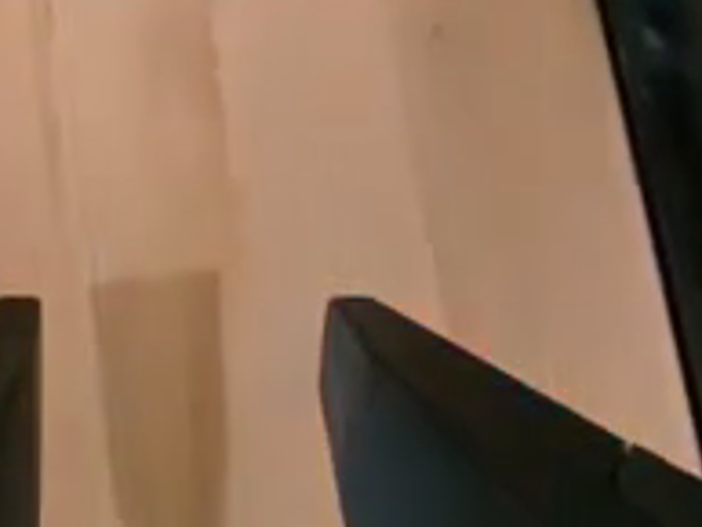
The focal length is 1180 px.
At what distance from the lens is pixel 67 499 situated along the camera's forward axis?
0.269 m

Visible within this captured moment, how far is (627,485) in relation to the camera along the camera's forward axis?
7.7cm

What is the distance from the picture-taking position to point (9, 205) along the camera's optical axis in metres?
0.276

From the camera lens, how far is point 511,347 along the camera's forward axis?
289mm

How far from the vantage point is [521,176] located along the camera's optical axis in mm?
295

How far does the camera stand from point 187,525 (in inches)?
10.73

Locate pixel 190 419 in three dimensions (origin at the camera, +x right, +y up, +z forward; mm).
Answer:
(-38, -36, 276)

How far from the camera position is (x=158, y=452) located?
27.4 centimetres

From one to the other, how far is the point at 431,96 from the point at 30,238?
0.103 metres

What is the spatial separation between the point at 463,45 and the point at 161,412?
11.5 cm

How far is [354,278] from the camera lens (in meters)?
0.286

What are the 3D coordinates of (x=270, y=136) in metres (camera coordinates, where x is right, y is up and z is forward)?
(-0.020, 0.031, 0.287)

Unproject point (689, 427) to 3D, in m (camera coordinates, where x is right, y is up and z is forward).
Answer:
(0.073, -0.036, 0.292)

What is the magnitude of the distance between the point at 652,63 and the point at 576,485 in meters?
0.242

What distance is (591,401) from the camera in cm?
29.0

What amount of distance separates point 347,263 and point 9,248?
8.1 centimetres
